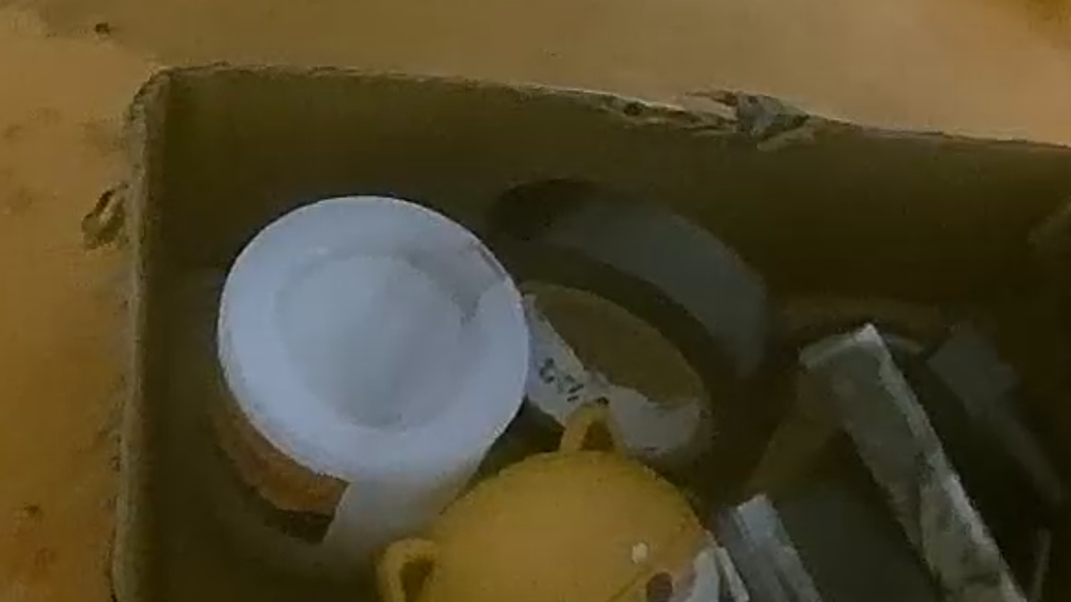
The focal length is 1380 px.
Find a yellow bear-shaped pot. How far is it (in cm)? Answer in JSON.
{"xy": [534, 601], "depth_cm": 23.1}
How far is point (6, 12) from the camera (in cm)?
32.8
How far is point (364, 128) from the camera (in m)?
0.25
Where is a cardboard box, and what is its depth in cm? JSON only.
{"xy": [719, 167], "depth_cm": 26.7}
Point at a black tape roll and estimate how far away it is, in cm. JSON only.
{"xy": [645, 287], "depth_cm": 23.4}
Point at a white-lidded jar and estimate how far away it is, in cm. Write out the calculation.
Location: (368, 351)
Endpoints: (272, 222), (471, 477)
Apparent span = sqrt((471 - 272)**2 + (477 - 222)**2) = 323 px
Real span ~ 5.5 cm
Depth = focal length * real span / apparent span = 1380 * 5.5 / 323 = 23.5 cm
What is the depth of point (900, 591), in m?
0.26
